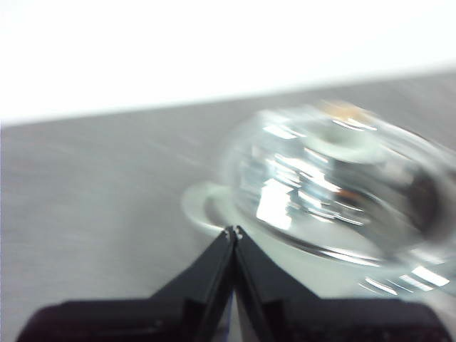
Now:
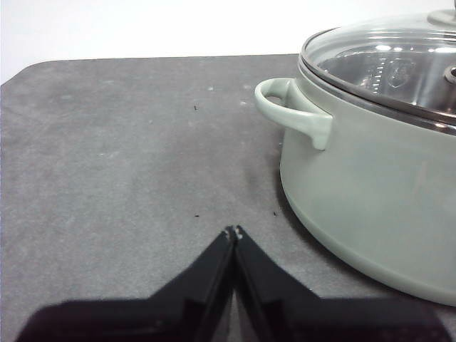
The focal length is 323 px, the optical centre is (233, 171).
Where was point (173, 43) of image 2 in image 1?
[123, 98]
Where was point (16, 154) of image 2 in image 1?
out of view
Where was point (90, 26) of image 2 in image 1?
[40, 90]
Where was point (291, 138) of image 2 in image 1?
hidden
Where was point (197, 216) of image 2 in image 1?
hidden
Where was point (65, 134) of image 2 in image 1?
[28, 213]
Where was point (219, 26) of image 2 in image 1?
[165, 81]
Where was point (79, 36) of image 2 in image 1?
[30, 99]
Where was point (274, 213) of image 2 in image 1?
hidden
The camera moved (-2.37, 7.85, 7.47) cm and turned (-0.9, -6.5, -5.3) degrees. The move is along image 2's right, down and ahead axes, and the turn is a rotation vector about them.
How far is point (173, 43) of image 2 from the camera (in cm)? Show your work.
Match in image 1: (123, 98)
Lens distortion: small
With the camera's turn undone = (123, 98) rotated by (0.9, 6.5, 5.3) degrees = (169, 87)
Disparity in y = 87 − 43 = 44 px
Pixels from centre = 87 − 171 = -84 px
Depth = (focal length × move down − pixels from centre × move ahead) ÷ disparity = (323 × 7.85 − (-84) × 7.47) ÷ 44 = (2535.55 − (-627.48)) ÷ 44 = 3163.03 ÷ 44 = 71.9 cm
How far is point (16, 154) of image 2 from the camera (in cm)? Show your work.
Match in image 1: out of view, so can't triangulate
Depth by eye ≈ 39.2 cm
